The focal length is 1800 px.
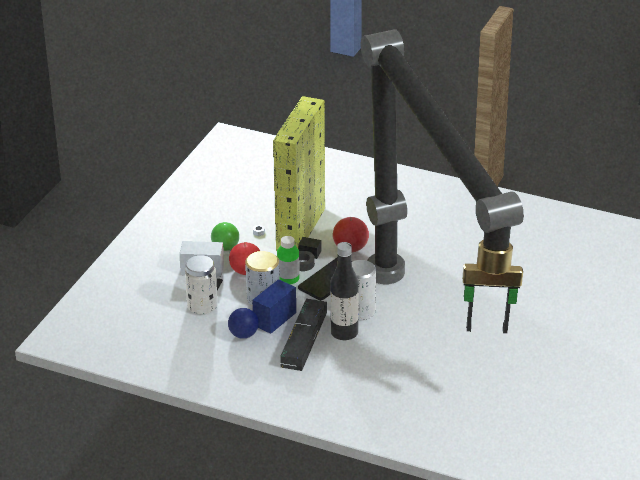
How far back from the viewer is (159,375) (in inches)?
150.16

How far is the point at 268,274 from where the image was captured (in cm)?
393.7

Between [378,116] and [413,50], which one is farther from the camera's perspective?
[413,50]

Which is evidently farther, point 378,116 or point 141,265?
point 141,265

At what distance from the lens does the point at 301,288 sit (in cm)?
403.9

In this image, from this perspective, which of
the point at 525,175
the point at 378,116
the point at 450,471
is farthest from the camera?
the point at 525,175

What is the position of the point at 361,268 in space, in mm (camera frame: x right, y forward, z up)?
(90, 3908, -62)

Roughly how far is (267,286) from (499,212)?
701 mm

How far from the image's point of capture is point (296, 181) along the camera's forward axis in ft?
13.229

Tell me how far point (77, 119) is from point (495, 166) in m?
1.477

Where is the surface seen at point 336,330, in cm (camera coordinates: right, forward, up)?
(3.6, 389.4, -19.5)

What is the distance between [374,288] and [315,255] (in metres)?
0.258

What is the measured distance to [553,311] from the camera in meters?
3.977

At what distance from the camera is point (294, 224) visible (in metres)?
4.104

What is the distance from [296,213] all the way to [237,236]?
0.158 metres

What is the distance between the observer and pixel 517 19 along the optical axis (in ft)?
22.174

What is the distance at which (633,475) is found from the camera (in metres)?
3.555
